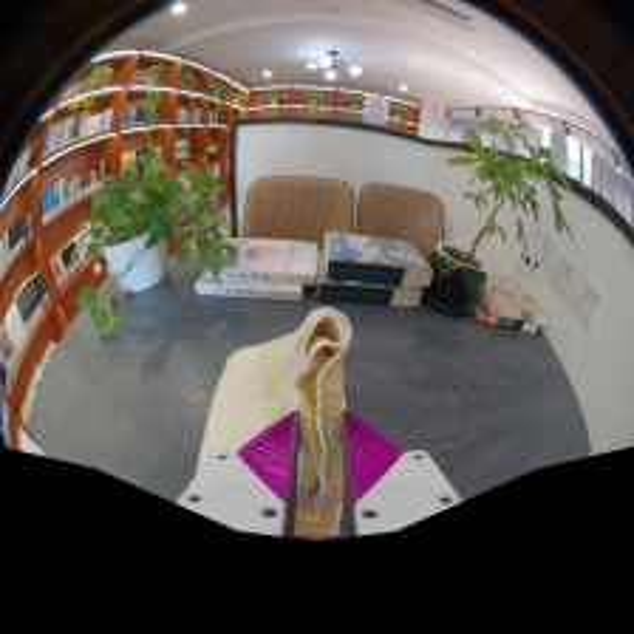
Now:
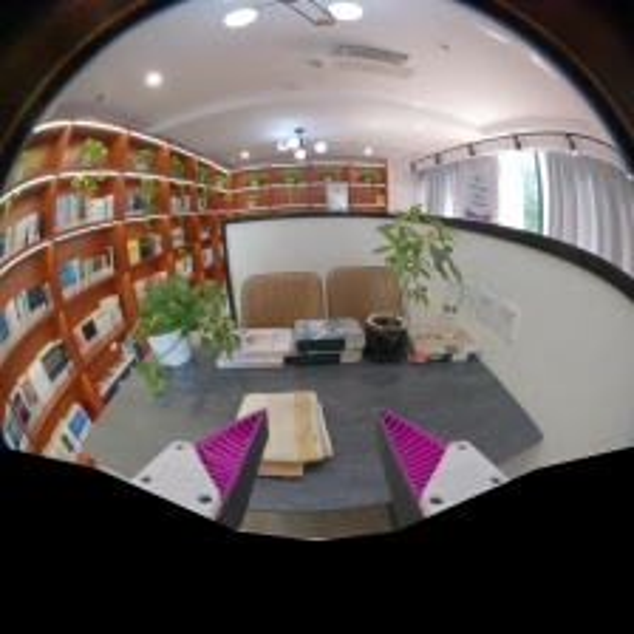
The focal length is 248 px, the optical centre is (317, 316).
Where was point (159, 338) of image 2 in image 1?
[117, 248]
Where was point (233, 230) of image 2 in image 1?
[245, 132]
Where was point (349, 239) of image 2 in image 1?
[384, 158]
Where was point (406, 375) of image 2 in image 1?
[478, 340]
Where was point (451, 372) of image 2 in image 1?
[523, 346]
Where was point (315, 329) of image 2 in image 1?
[358, 248]
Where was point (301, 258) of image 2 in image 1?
[324, 170]
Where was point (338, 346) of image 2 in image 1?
[392, 279]
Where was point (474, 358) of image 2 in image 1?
[540, 332]
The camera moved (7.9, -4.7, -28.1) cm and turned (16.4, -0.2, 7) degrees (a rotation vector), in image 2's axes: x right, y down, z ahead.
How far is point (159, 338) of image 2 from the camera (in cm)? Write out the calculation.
In image 1: (117, 248)
Lens distortion: too large to triangulate
Estimated depth ≈ 65.4 cm
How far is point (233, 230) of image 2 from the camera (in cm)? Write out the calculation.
In image 1: (245, 132)
Lens distortion: too large to triangulate
Estimated depth ≈ 162.1 cm
